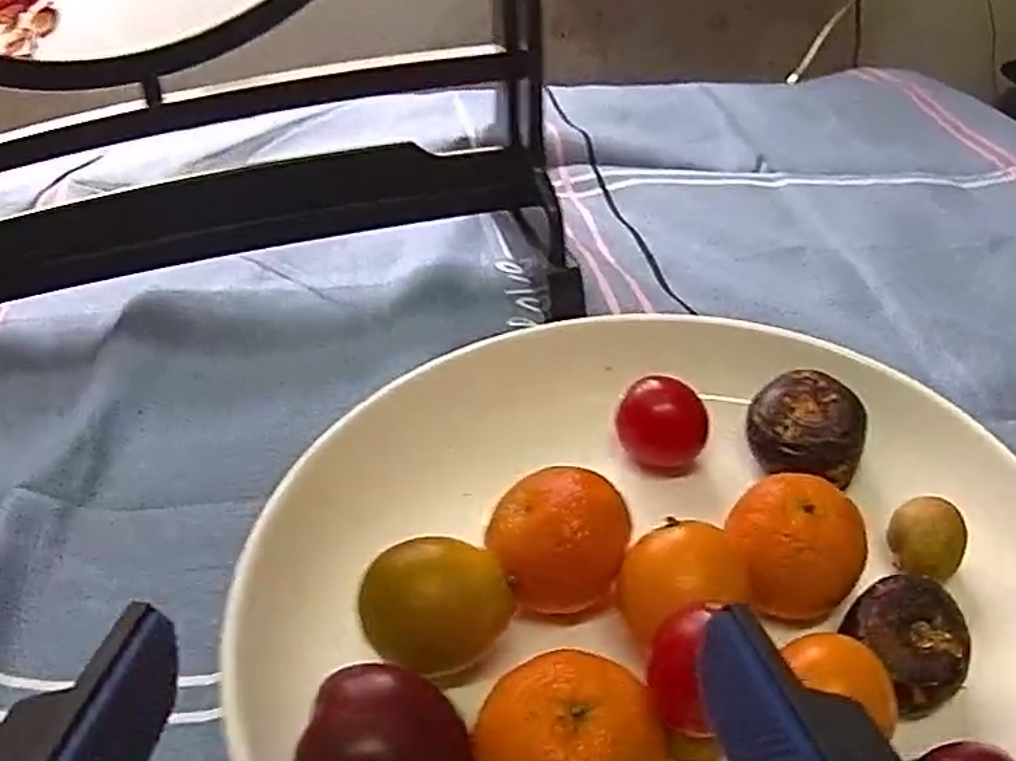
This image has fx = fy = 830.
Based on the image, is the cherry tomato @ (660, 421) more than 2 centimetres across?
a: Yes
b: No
a: Yes
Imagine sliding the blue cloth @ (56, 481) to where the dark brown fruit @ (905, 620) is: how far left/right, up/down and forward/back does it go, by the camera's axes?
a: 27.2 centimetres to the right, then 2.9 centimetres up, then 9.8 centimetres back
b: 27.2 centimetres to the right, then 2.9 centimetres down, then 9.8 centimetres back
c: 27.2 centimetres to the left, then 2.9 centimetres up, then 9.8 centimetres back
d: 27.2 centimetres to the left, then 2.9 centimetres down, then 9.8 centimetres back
b: 27.2 centimetres to the right, then 2.9 centimetres down, then 9.8 centimetres back
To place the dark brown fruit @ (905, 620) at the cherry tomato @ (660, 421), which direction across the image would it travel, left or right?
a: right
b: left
b: left
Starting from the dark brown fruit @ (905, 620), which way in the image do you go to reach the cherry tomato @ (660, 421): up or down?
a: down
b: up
b: up
